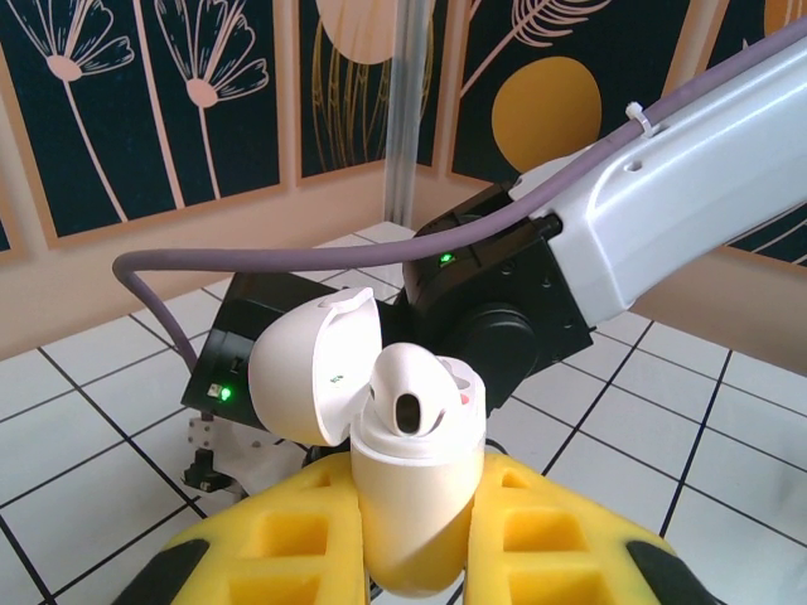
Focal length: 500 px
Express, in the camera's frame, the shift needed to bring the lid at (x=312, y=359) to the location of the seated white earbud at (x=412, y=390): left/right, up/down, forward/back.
0.6 in to the right, then 0.2 in down, then 0.0 in back.

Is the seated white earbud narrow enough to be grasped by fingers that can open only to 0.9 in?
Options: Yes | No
Yes

